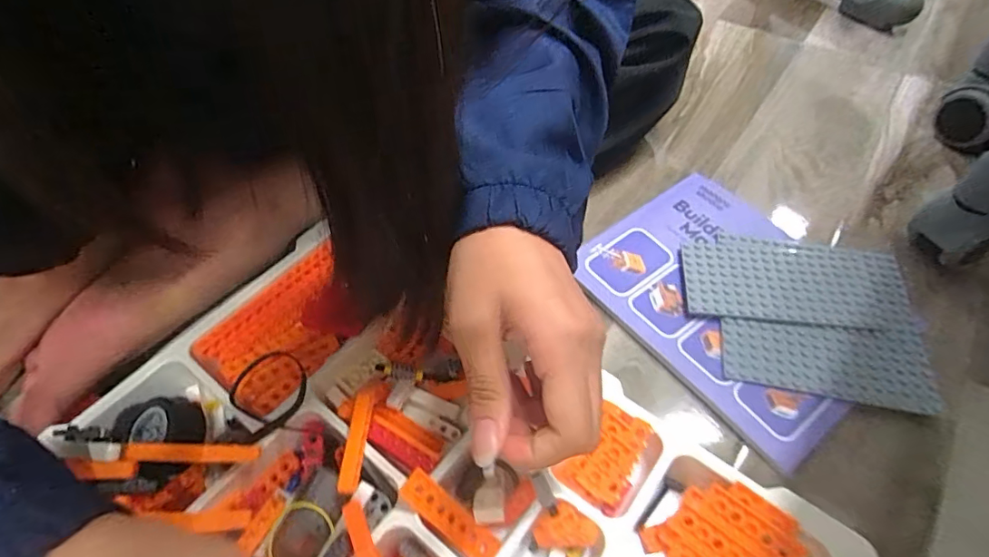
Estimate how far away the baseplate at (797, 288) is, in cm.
35.8
